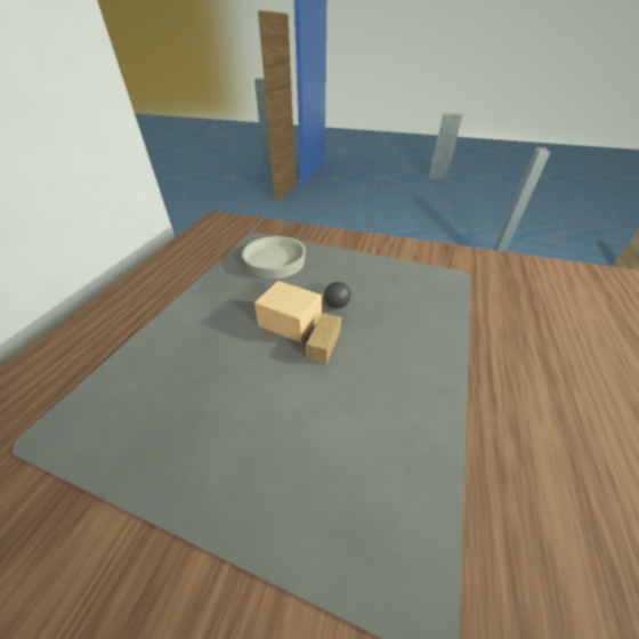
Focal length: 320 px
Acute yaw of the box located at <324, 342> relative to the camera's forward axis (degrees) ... 19°
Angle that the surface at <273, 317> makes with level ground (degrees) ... 90°
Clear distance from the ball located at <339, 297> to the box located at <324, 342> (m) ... 0.032 meters
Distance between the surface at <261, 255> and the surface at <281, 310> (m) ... 0.210 meters
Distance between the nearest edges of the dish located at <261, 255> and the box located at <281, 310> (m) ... 0.065 meters
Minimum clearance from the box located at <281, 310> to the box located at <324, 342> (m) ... 0.010 meters
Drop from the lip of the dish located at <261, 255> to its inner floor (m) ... 0.016 meters
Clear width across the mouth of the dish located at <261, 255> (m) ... 0.102 meters
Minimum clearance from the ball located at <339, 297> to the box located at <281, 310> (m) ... 0.018 meters
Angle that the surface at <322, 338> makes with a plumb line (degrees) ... 90°
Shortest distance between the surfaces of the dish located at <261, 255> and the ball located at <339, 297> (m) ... 0.086 meters
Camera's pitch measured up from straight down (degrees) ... 48°
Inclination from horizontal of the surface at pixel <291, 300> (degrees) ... 0°
